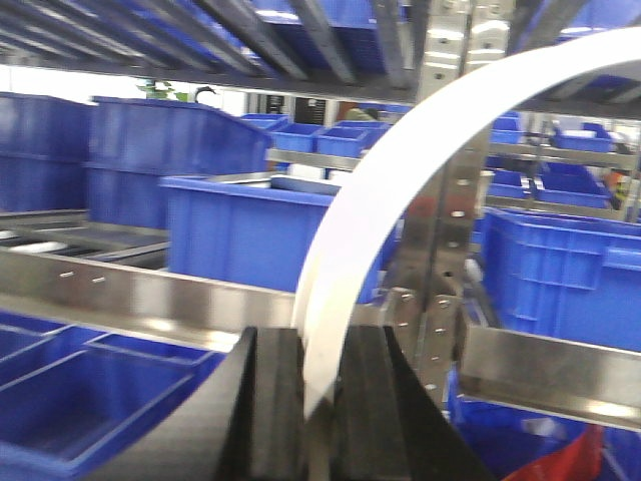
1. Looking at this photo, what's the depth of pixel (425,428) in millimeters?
around 80 millimeters
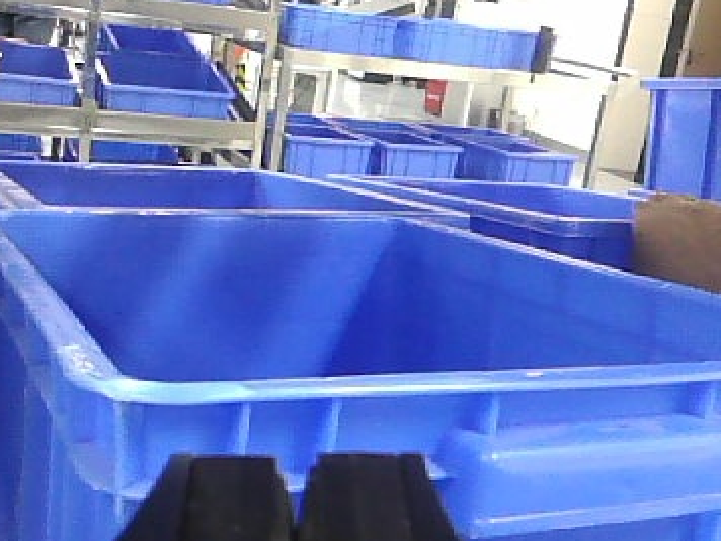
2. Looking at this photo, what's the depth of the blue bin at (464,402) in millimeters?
around 303 millimeters
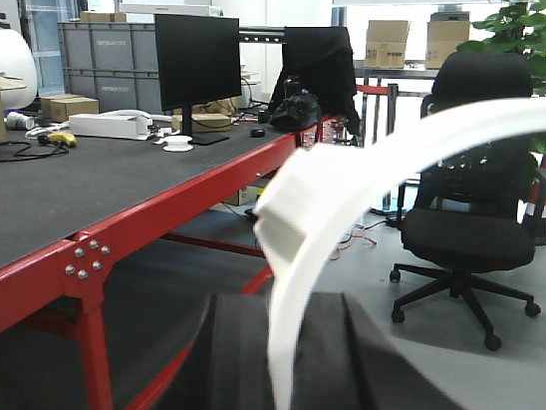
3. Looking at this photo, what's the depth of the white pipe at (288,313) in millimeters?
around 88 millimeters
